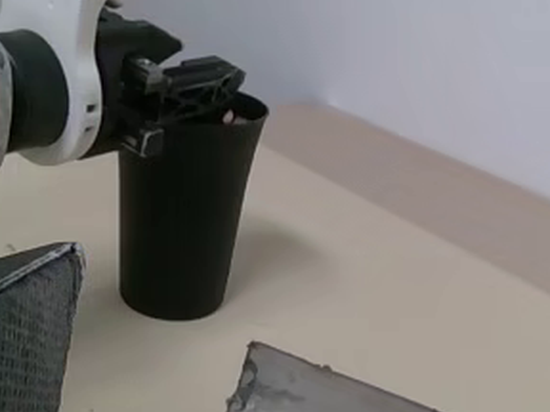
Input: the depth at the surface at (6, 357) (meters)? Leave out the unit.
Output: 0.075
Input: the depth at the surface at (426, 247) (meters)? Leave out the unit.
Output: 0.536
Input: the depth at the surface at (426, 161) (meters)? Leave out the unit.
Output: 0.737
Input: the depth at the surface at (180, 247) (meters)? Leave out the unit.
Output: 0.385
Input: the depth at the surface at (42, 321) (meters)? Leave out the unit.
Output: 0.087
